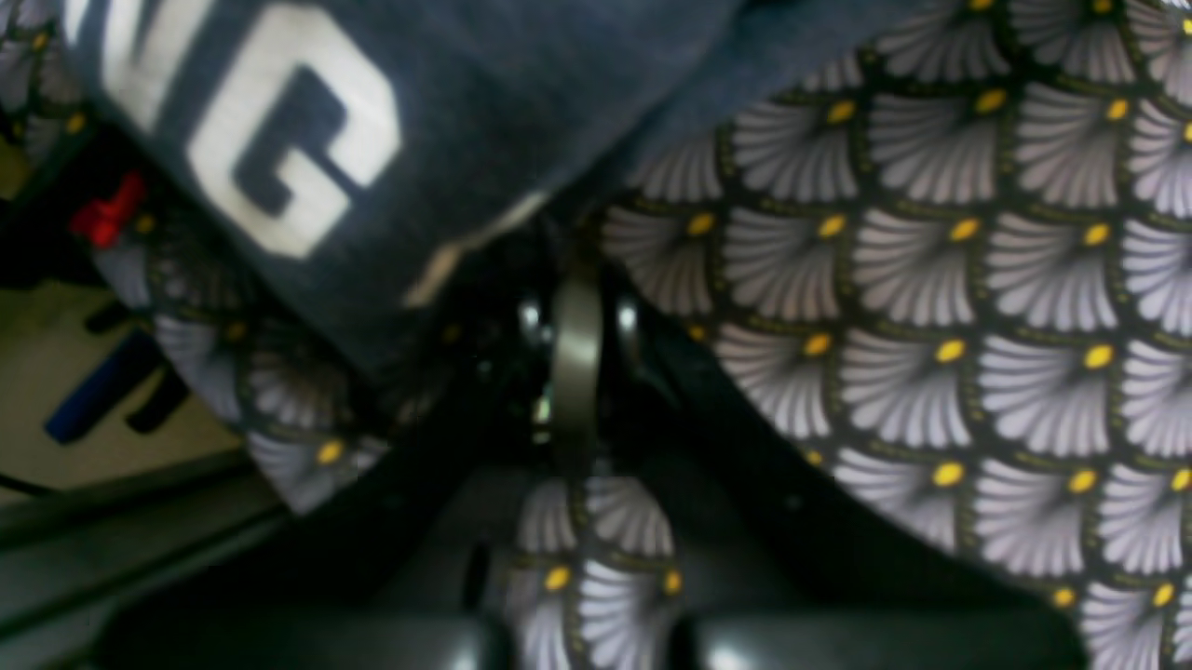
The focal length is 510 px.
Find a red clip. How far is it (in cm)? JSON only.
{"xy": [107, 209], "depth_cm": 12.1}
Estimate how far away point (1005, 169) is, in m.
0.110
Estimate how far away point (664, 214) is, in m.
0.116
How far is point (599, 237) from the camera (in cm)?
11.7
